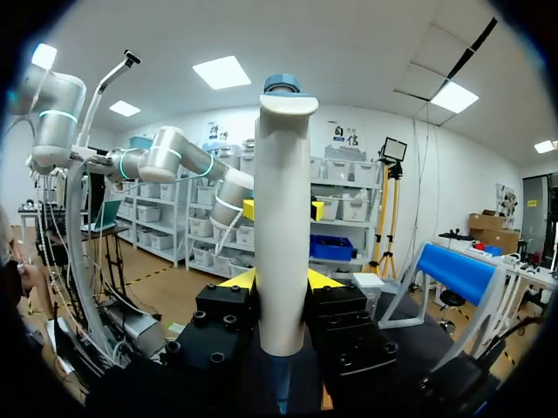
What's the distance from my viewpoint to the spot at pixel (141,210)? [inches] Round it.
Around 97 in.
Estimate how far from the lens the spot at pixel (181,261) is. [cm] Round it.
Roughly 250 cm.
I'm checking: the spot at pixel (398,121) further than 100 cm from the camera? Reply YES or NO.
YES
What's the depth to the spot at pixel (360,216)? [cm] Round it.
Roughly 181 cm.
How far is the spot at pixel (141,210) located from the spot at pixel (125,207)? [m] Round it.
Roughly 0.71 m.
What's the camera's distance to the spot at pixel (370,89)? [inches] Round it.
Around 72 in.
